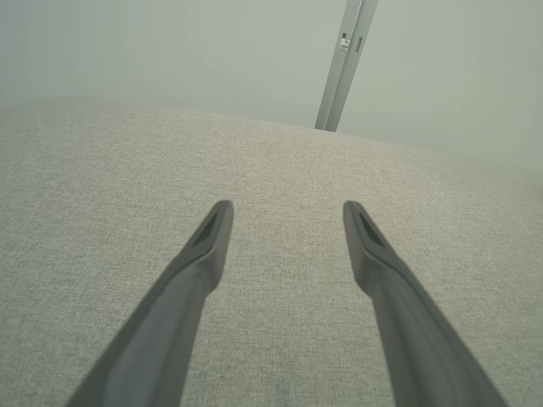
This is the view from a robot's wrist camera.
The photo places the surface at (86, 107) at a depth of 0.406 m.
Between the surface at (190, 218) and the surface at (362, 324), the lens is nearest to the surface at (362, 324).
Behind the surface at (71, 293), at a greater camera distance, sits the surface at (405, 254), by 0.067 m.
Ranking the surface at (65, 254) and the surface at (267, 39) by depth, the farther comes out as the surface at (267, 39).
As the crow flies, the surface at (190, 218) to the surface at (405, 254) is 0.197 m.
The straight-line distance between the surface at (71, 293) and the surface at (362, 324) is 0.198 m.
